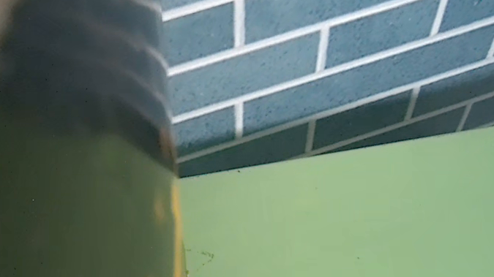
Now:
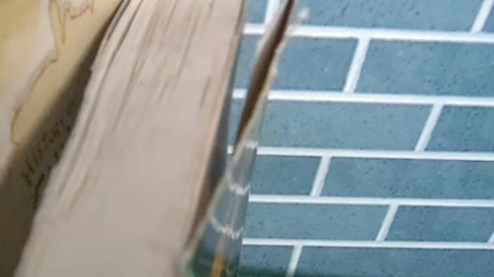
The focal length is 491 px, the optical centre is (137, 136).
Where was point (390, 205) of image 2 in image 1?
[321, 30]
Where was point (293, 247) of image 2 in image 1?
[234, 106]
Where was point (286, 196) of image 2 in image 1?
[210, 56]
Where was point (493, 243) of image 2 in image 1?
[435, 34]
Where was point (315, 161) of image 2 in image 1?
[229, 8]
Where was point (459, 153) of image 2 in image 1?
out of view
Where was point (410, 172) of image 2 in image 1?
out of view
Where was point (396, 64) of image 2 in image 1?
out of view
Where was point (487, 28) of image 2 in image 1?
out of view
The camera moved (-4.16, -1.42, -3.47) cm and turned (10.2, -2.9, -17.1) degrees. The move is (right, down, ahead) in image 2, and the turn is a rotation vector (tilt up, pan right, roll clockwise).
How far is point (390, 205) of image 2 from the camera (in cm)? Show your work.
In image 1: (321, 30)
Lens distortion: small, but non-square pixels can throw off triangulation
Depth by eye ≈ 37.3 cm
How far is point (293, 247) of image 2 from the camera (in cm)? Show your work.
In image 1: (234, 106)
Lens distortion: small, but non-square pixels can throw off triangulation
Depth by eye ≈ 39.5 cm
